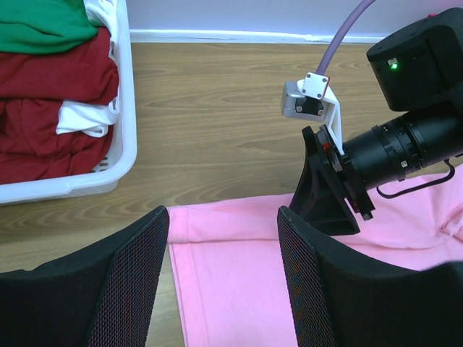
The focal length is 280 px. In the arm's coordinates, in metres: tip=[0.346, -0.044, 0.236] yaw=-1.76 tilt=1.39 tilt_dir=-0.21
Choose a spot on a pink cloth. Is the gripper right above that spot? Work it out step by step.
Pink cloth: pixel (230, 283)
Where the gripper would land: (200, 281)
Error right in the image: about 0.037 m
Error up in the image: about -0.001 m
Image right, in the arm's axes = (cos(yaw), sin(yaw)) = (cos(-1.76), sin(-1.76)) = (-0.188, -0.982)
Image up, in the arm's axes = (-sin(yaw), cos(yaw)) = (0.982, -0.188)
Move = error right * image right + error up * image up = 0.037 * (-0.188, -0.982) + (-0.001) * (0.982, -0.188) = (-0.008, -0.036) m
New position = tip + move = (0.346, -0.044) + (-0.008, -0.036) = (0.338, -0.080) m
Length of the move = sqrt((-0.008)^2 + (-0.036)^2) = 0.037 m
Lined up (within 0.02 m)? 0.037 >= 0.02, so no
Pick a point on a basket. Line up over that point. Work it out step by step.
Basket: pixel (103, 178)
Where the gripper would land: (200, 281)
Error right in the image: about -0.100 m
Error up in the image: about 0.072 m
Image right, in the arm's axes = (cos(yaw), sin(yaw)) = (cos(-1.76), sin(-1.76)) = (-0.188, -0.982)
Image up, in the arm's axes = (-sin(yaw), cos(yaw)) = (0.982, -0.188)
Move = error right * image right + error up * image up = -0.100 * (-0.188, -0.982) + 0.072 * (0.982, -0.188) = (0.090, 0.085) m
New position = tip + move = (0.346, -0.044) + (0.090, 0.085) = (0.436, 0.041) m
Length of the move = sqrt(0.090^2 + 0.085^2) = 0.124 m
Lined up to begin with (within 0.02 m)? 0.124 >= 0.02, so no
